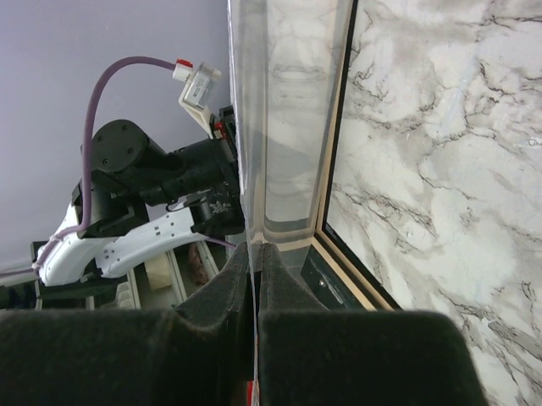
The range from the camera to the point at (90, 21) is 57.8 cm.
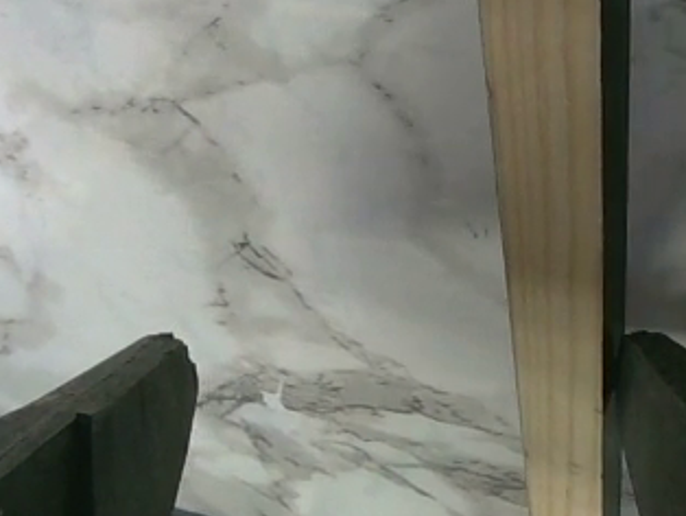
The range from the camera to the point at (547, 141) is 11.8 cm.
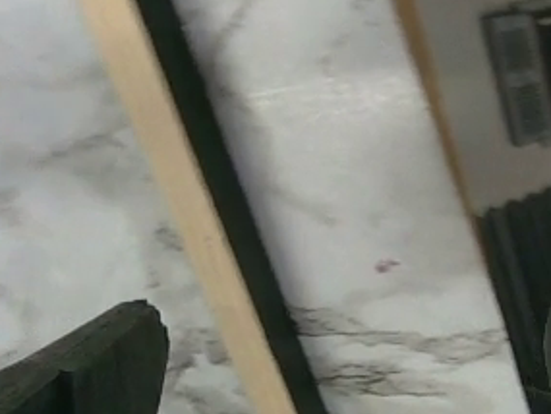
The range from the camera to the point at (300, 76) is 20.8 cm.
